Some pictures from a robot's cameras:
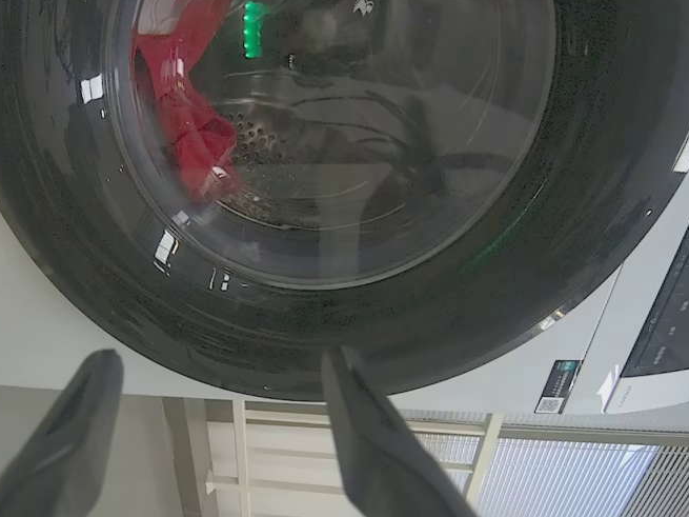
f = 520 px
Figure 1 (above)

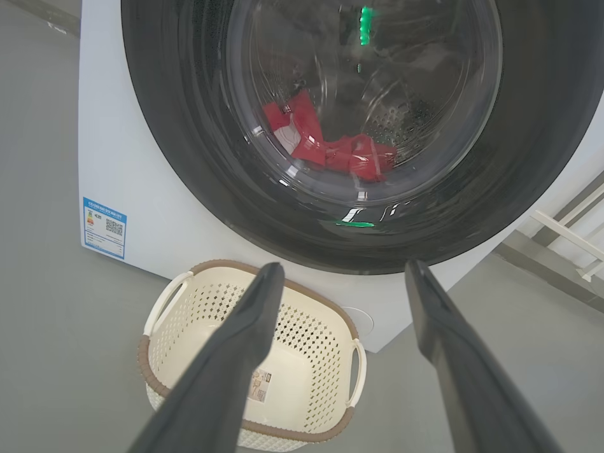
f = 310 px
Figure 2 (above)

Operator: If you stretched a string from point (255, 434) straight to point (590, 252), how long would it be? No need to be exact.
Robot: Around 64 inches.
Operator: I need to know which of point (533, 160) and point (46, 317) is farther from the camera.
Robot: Point (46, 317).
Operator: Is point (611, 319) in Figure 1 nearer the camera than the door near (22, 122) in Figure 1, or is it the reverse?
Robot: The door near (22, 122) in Figure 1.
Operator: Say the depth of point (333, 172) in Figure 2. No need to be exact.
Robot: Around 17 inches.
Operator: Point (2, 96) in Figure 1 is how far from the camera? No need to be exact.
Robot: Around 13 inches.
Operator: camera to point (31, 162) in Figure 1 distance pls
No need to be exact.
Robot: Around 14 inches.
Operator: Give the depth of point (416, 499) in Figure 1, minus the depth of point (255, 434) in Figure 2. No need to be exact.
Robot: -12 inches.
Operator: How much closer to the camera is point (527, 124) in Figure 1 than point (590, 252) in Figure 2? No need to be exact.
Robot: 33 inches.
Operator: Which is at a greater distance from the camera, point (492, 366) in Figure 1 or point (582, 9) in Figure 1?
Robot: Point (492, 366) in Figure 1.
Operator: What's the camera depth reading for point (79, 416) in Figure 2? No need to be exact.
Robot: Around 15 inches.
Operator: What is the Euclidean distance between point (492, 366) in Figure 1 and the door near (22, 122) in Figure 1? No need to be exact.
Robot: Around 16 inches.
